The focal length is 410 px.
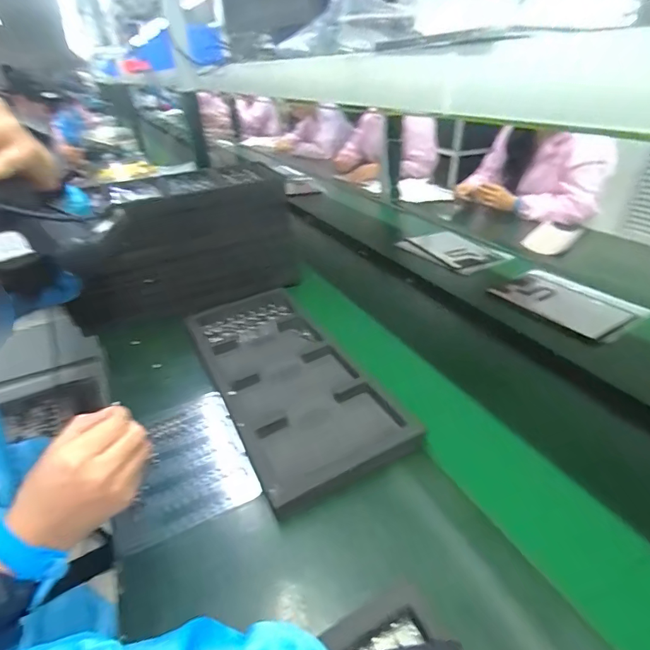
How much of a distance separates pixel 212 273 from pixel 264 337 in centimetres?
22.0

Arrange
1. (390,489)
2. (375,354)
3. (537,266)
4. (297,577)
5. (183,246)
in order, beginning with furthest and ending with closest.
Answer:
(537,266)
(183,246)
(375,354)
(390,489)
(297,577)

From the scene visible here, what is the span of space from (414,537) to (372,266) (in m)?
0.784

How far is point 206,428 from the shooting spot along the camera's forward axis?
61.5 centimetres

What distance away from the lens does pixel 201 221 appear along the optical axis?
0.838m

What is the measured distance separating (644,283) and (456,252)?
1.711 ft

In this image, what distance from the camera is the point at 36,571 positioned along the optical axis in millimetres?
330

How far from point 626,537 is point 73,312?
965 millimetres

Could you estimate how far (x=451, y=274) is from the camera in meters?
1.053

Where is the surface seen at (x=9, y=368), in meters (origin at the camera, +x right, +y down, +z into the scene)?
(-0.784, 0.108, 1.009)

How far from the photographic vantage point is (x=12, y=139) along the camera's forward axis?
35.3 cm

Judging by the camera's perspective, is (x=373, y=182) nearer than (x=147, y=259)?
No

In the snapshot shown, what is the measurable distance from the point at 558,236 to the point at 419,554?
1.086m

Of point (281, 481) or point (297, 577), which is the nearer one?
point (297, 577)

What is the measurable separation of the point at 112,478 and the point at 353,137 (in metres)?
2.351

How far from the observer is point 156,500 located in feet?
1.703

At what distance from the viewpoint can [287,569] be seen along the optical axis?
1.452 feet

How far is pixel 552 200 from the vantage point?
135.2 centimetres

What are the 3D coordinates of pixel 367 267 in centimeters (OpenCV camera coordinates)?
(11.8, -15.8, 112.4)

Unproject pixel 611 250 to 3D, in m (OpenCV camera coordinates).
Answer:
(0.835, -0.218, 1.183)

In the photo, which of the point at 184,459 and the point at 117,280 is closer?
the point at 184,459

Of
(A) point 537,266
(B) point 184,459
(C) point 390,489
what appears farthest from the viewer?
(A) point 537,266

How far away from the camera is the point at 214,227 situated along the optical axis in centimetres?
85.5
